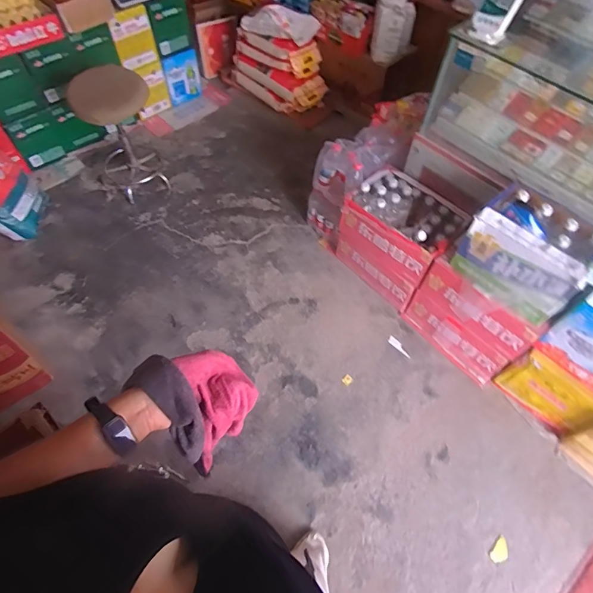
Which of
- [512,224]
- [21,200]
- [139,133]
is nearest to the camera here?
[512,224]

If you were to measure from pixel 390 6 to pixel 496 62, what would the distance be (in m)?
0.679

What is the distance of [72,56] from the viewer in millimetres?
1720

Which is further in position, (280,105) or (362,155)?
(280,105)

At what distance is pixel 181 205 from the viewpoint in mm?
1894

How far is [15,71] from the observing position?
1.606 meters

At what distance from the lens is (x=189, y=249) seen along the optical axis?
174.6 cm

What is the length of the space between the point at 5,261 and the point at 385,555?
179.8cm

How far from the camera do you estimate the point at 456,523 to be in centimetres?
124.2

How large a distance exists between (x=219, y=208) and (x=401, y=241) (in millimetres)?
912

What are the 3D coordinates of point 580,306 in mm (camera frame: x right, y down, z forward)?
(755, 26, 1063)

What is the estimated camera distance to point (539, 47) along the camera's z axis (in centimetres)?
124.6

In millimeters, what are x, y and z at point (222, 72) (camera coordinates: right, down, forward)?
(-426, -1296, 2321)

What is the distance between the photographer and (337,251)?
172.3cm

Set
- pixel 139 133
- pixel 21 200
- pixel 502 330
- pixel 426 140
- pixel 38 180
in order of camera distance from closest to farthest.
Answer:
pixel 502 330 < pixel 426 140 < pixel 21 200 < pixel 38 180 < pixel 139 133

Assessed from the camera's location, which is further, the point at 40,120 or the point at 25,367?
the point at 40,120

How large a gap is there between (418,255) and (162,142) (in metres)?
1.520

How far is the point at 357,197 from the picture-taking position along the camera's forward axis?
146.1cm

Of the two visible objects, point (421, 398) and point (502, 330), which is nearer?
point (502, 330)

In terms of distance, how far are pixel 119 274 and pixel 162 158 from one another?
0.663 metres

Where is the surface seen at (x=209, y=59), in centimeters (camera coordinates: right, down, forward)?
(-49.0, -134.3, 226.6)

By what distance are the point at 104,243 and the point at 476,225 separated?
4.812 ft

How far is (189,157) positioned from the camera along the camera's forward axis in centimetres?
207.1
